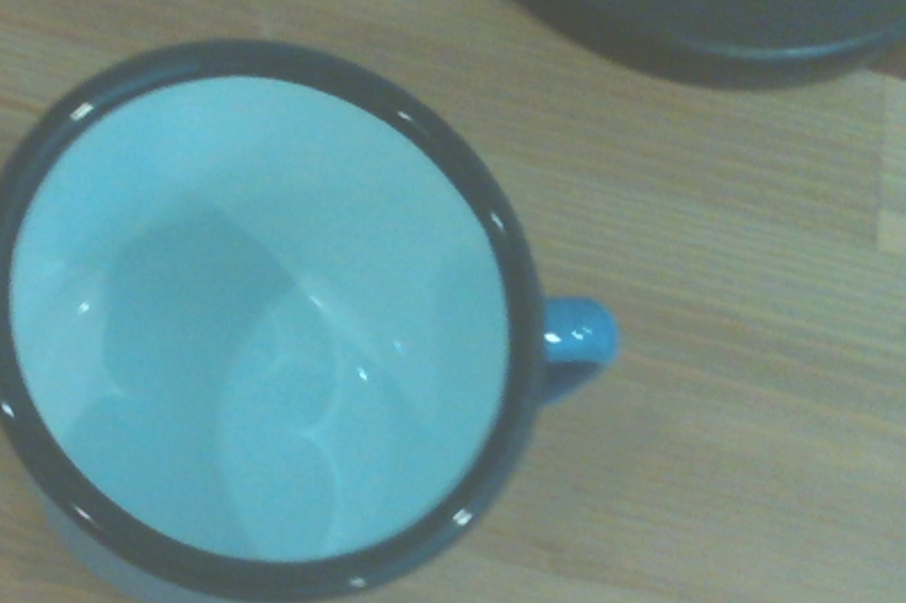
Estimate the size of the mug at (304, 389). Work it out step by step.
Actual size ~ 9.1 cm
Edges: (61, 101), (440, 550)
Size in the image = sqrt((440 - 61)**2 + (550 - 101)**2) = 588 px
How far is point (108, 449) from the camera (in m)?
0.28
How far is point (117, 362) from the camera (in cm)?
27.9
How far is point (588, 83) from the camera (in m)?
0.33
